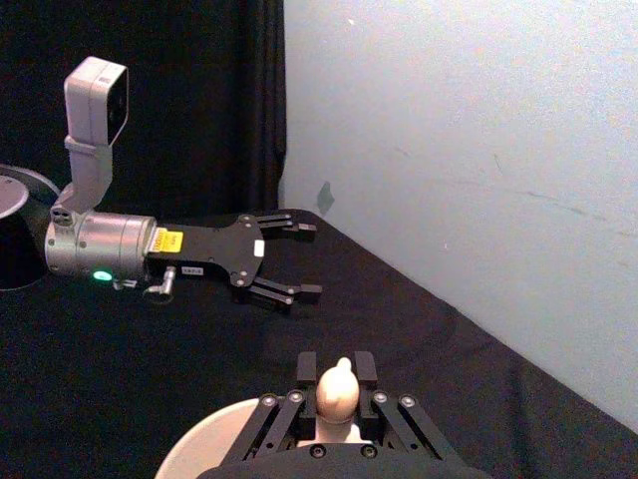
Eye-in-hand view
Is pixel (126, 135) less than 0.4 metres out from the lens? no
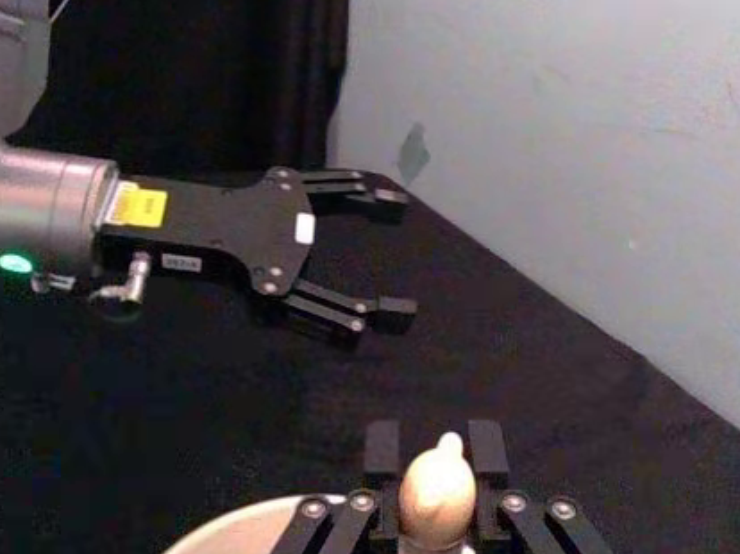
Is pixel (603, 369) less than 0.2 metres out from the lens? no
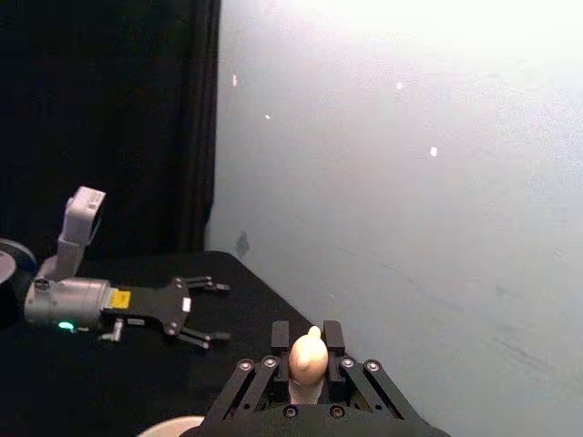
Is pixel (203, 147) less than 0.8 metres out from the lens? no
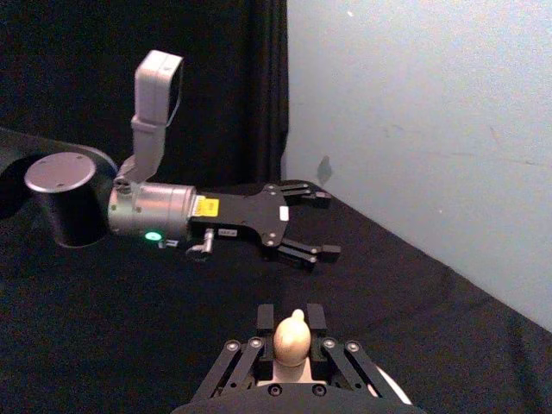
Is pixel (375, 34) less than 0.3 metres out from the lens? no
